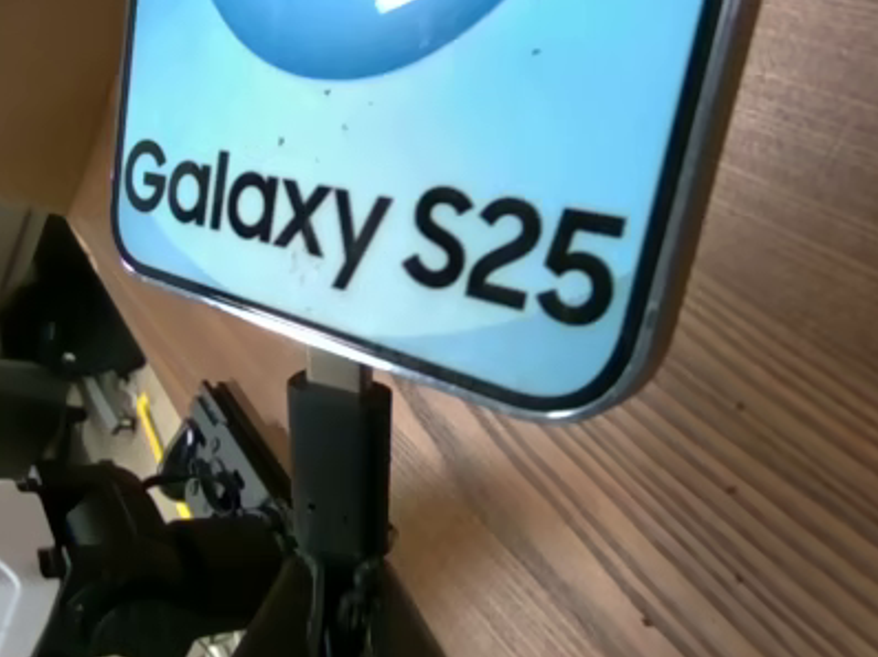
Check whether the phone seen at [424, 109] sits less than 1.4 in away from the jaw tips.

No.

